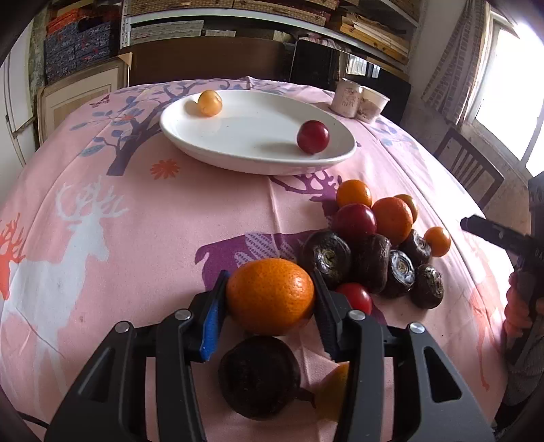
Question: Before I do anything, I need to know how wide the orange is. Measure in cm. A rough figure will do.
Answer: Maybe 4cm.

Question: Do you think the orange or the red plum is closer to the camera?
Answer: It looks like the orange is nearer.

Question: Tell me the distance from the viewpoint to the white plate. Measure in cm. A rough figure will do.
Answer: The camera is 16cm from the white plate.

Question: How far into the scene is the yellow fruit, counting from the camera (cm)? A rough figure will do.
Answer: Somewhere near 26cm.

